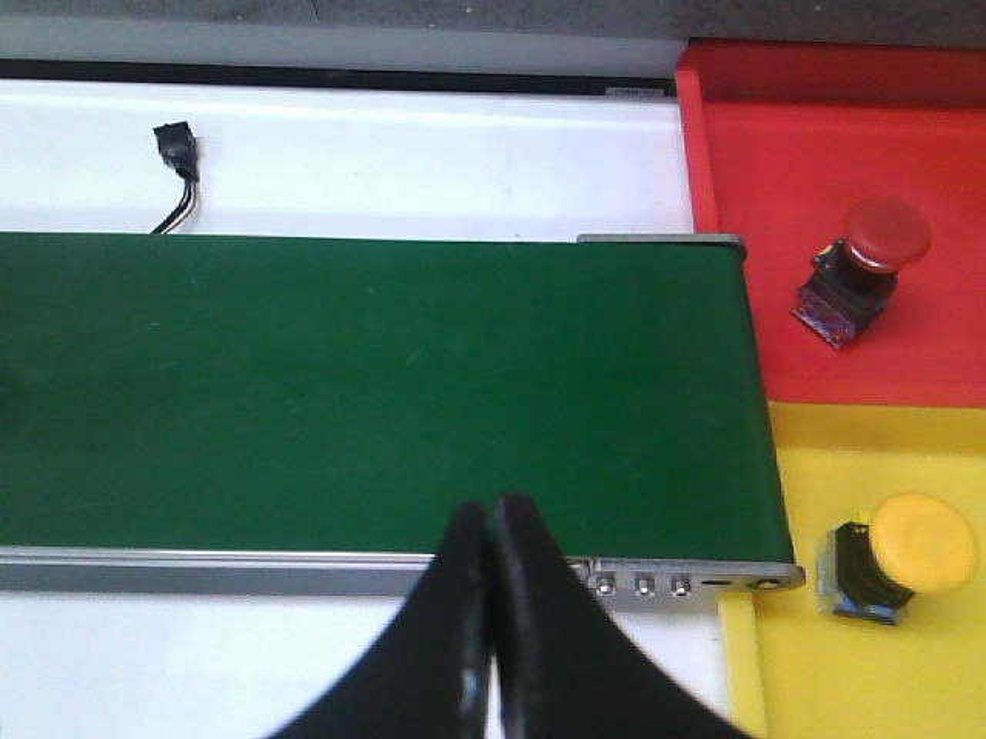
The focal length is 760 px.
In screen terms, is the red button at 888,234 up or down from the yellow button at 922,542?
Up

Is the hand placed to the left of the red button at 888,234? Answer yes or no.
Yes

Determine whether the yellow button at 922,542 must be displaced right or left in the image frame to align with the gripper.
Left

